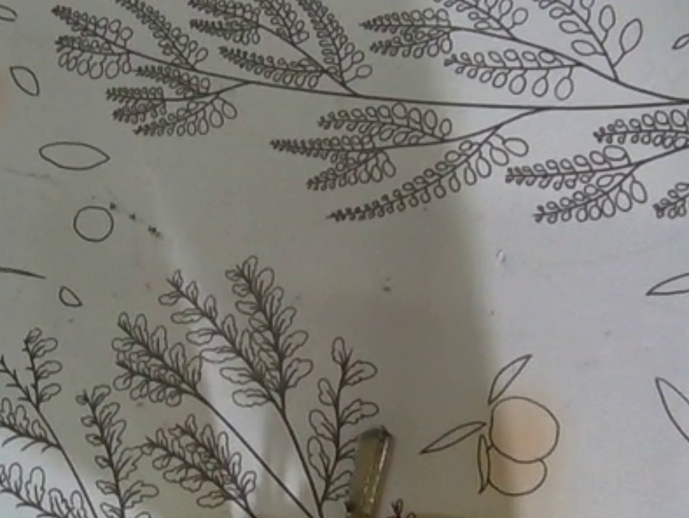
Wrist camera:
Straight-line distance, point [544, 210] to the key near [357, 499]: 4.7 centimeters.
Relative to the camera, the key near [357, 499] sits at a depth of 9.3 centimeters.
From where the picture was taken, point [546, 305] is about 9.4 centimeters away.
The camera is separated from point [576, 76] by 9.8 centimeters.
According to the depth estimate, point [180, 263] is 10.0 centimeters from the camera.
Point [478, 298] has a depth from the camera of 9.5 centimeters.
